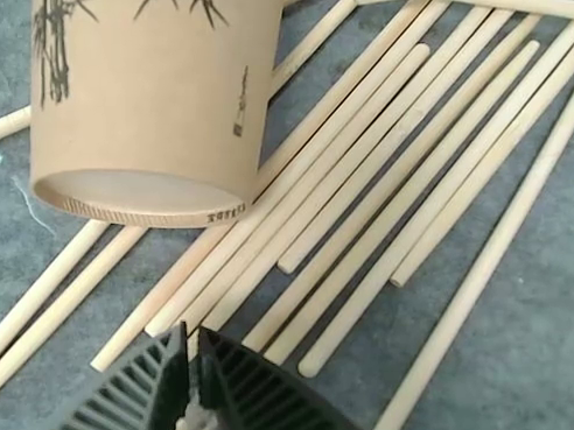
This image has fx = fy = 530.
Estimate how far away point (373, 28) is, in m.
0.168
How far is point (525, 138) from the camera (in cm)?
16.1
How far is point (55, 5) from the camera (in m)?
0.107
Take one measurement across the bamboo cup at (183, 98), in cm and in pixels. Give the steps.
Real span ≈ 5.1 cm
Edge pixels: (31, 95), (267, 101)
Span in the image = √((267 - 31)² + (101 - 95)²) = 236 px
